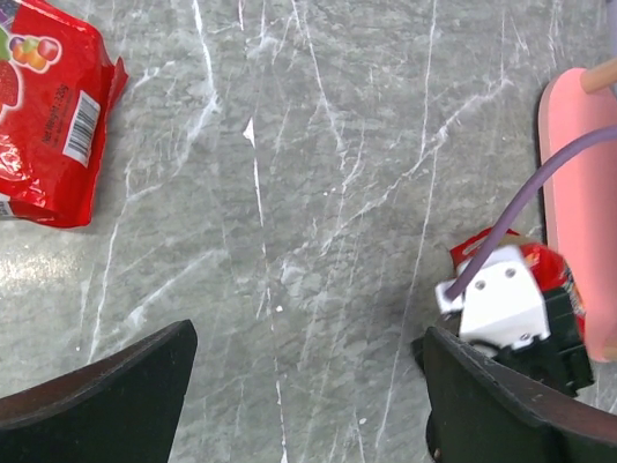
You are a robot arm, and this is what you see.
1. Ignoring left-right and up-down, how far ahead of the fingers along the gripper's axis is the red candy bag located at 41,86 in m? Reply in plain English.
0.190 meters in the pointing direction.
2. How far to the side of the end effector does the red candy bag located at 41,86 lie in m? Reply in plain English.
Estimate: 0.176 meters to the left.
